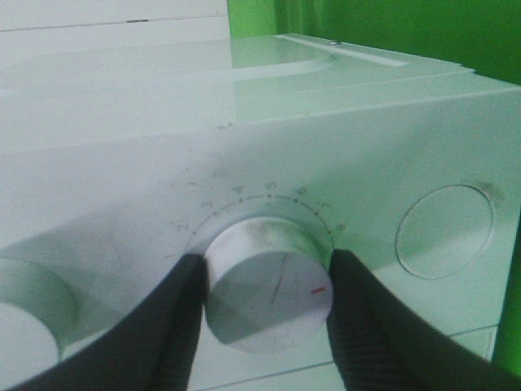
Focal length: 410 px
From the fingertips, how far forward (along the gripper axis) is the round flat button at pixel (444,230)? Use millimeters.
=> 17 millimeters
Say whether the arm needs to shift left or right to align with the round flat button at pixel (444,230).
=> right
